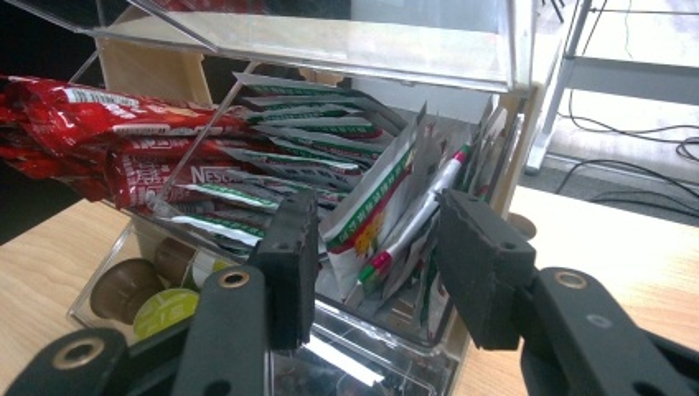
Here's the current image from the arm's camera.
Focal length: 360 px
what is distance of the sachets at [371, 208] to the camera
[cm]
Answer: 13.4 centimeters
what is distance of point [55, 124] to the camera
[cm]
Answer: 14.7 centimeters
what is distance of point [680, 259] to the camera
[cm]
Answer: 36.8 centimeters
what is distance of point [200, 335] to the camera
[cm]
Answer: 5.0 centimeters
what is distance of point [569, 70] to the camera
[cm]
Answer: 156.6 centimeters
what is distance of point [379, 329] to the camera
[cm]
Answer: 11.1 centimeters
